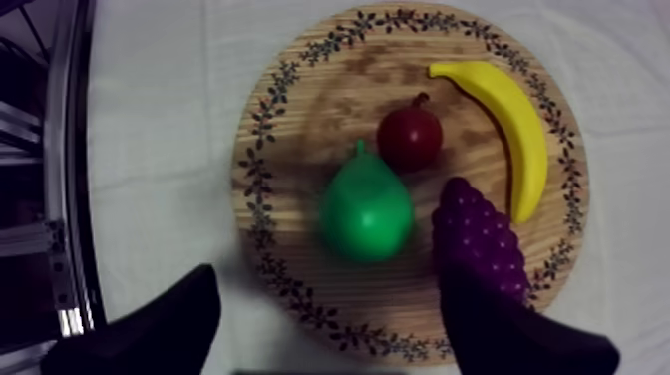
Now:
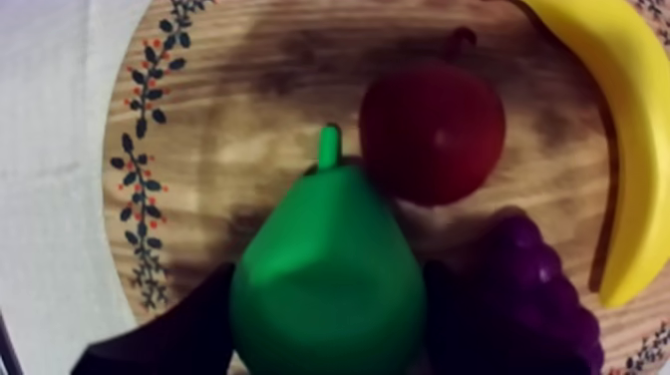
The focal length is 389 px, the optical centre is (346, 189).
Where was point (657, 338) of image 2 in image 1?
[561, 248]
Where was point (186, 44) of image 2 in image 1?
[285, 101]
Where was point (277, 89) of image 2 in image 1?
[333, 126]
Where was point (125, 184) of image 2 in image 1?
[248, 175]
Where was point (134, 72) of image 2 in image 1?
[253, 114]
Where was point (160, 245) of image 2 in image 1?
[270, 209]
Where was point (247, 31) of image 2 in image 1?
[317, 96]
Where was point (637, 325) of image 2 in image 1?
[544, 240]
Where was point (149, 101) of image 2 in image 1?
[264, 130]
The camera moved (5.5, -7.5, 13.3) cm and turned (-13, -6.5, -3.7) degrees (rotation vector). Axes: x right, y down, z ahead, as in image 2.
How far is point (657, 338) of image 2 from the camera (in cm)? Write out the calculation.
In image 1: (561, 248)
Lens distortion: too large to triangulate
Depth by eye ≈ 13.6 cm
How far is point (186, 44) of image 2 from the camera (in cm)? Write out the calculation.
In image 1: (285, 101)
Lens distortion: too large to triangulate
Depth by eye ≈ 13.8 cm
